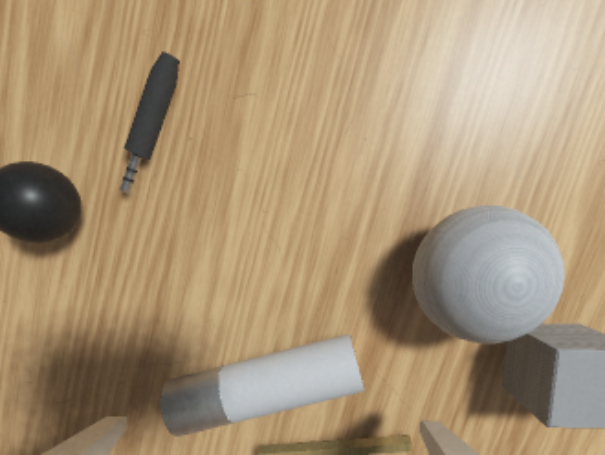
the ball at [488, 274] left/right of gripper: Right.
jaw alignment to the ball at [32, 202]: Left: 7.3 cm, up: 7.0 cm.
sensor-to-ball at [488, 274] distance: 9.8 cm.
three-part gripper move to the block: Right: 9.2 cm, up: 1.8 cm, back: 0.6 cm.
